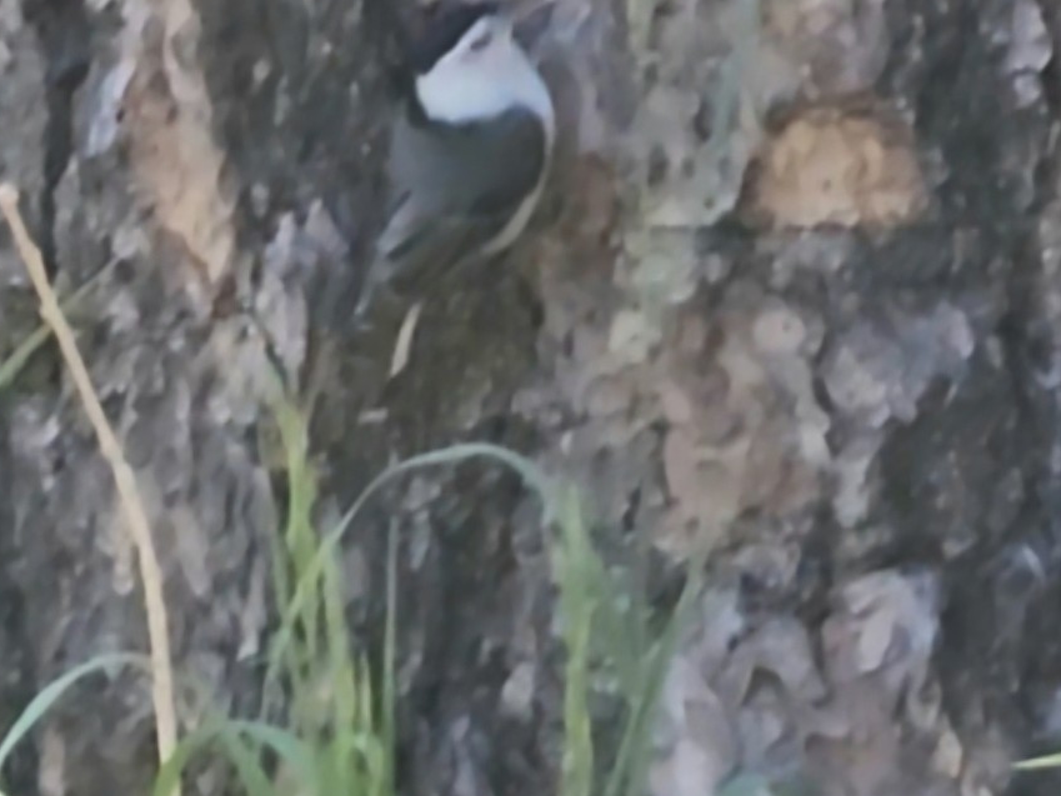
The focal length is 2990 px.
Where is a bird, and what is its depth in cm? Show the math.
Pixel: (460, 158)
Opposite edges: (394, 374), (501, 5)
Span in the image = sqrt((501 - 394)^2 + (374 - 5)^2) = 384 px
Actual span ≈ 11.5 cm
Distance = focal length * actual span / span in the image = 2990 * 11.5 / 384 = 89.5 cm
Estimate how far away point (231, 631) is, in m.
0.91
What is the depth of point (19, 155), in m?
0.91
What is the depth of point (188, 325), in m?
0.91
